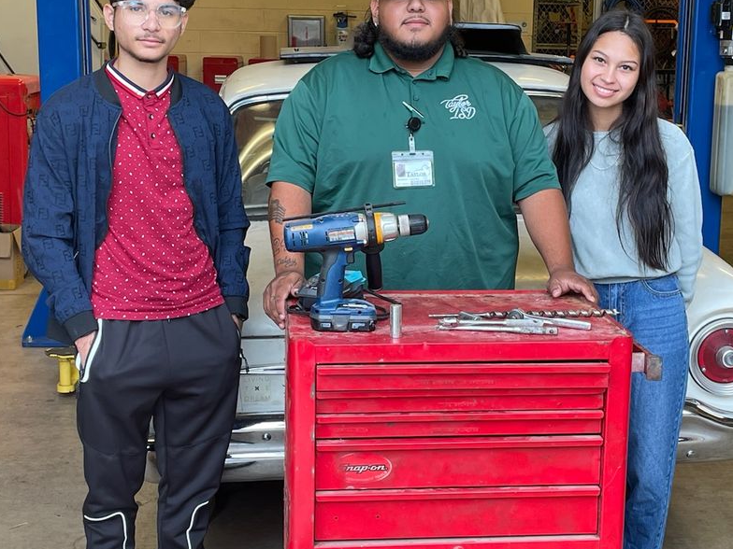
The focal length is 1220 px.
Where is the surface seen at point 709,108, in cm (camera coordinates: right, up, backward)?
(174, 84, -615)

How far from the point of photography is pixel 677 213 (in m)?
2.99

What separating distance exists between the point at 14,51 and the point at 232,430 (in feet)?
27.2

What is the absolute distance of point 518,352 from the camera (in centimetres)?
233

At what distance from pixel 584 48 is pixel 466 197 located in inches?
18.6

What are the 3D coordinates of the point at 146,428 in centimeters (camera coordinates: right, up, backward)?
(-54, -38, -301)

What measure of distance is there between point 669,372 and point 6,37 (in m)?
8.85

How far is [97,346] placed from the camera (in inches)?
112

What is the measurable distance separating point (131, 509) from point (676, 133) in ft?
5.40

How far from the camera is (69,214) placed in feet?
9.29

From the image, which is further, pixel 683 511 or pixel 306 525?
pixel 683 511

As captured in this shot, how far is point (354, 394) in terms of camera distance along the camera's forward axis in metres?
2.34

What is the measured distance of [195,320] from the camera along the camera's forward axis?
2.95 metres

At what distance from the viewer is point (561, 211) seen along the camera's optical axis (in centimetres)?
302

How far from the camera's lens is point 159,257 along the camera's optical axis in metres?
2.89

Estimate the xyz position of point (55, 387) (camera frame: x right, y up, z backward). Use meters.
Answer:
(-1.44, -0.52, -5.71)

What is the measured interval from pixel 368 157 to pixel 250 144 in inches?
48.3

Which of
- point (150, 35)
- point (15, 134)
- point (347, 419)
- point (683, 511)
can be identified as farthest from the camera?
point (15, 134)

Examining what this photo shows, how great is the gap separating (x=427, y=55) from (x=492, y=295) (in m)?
0.66

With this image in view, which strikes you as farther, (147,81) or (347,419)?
(147,81)

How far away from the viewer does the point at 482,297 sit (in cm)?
280

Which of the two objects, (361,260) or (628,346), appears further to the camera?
(361,260)

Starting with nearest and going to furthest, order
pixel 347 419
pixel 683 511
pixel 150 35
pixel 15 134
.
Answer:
pixel 347 419 < pixel 150 35 < pixel 683 511 < pixel 15 134
